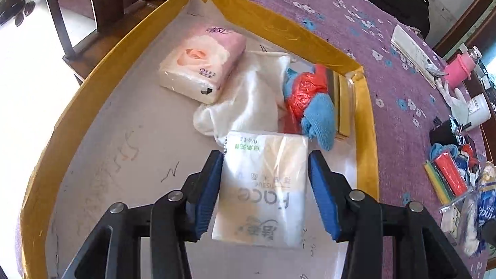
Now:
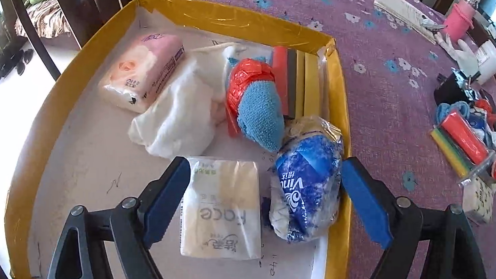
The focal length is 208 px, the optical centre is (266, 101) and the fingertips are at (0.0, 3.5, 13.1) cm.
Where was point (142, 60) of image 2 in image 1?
[213, 52]
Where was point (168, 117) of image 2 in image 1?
[245, 111]
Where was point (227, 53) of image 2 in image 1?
[282, 62]
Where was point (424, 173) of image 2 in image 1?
[417, 196]
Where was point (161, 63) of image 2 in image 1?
[232, 59]
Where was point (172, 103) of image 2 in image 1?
[247, 99]
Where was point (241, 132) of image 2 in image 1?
[302, 131]
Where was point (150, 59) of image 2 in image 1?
[222, 53]
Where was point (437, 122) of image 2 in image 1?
[430, 157]
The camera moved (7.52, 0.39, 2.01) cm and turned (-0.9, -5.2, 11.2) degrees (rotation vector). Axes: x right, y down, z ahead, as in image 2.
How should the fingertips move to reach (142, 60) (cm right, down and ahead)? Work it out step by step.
Match in image 1: (213, 52)
Lens distortion: too large to triangulate
Estimated depth ≈ 15.3 cm
Right of the camera ≈ -10.6 cm
Down from the camera ≈ -3.5 cm
Offset = (right, down, depth) - fingertips = (-10.6, -3.5, 15.3) - (0.0, 3.5, 13.1) = (-10.6, -7.0, 2.2) cm
Is that point where the fingertips would close? no
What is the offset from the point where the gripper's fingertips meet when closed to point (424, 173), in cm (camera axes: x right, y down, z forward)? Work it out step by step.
Match in image 1: (417, 196)
Lens distortion: too large to triangulate
Estimated depth ≈ 17.3 cm
Right of the camera ≈ 17.7 cm
Down from the camera ≈ 8.1 cm
Offset = (right, down, depth) - fingertips = (17.7, 8.1, 17.3) - (0.0, 3.5, 13.1) = (17.7, 4.6, 4.2) cm
Is that point where the fingertips would close? no
